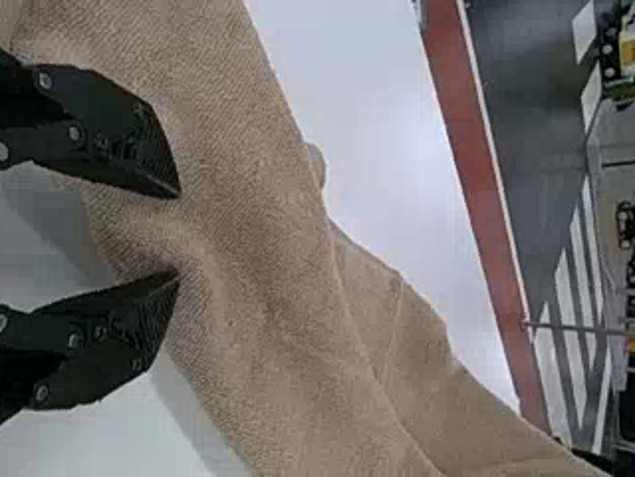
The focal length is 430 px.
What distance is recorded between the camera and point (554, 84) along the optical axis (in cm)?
439.8

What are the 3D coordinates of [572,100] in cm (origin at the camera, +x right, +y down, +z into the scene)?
(307.4, -166.5, 506.3)

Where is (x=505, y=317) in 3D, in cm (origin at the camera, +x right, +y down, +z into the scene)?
(132.7, 55.5, 300.3)

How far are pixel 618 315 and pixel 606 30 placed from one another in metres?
4.796

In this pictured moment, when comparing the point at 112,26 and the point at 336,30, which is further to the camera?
the point at 336,30

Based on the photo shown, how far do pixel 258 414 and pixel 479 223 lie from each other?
8.746 feet

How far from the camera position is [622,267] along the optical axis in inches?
289.80

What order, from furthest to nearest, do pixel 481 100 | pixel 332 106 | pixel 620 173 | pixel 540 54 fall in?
pixel 620 173 → pixel 540 54 → pixel 481 100 → pixel 332 106

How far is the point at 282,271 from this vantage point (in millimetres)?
244

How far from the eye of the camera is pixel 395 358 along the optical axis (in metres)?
0.363

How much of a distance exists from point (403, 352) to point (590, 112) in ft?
23.117

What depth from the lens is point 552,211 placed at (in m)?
4.143

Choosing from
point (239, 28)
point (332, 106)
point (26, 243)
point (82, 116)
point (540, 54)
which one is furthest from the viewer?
point (540, 54)

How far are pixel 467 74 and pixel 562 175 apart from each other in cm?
260.6

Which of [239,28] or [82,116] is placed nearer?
[82,116]

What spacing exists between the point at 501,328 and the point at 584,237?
322.0cm

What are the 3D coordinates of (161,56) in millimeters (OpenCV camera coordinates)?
(-73, -86, 203)

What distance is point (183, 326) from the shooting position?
218mm

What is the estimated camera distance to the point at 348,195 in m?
0.328

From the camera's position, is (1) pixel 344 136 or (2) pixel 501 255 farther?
(2) pixel 501 255

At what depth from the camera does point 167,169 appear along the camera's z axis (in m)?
0.187

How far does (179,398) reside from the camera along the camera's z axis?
0.722 ft

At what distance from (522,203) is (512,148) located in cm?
47.0
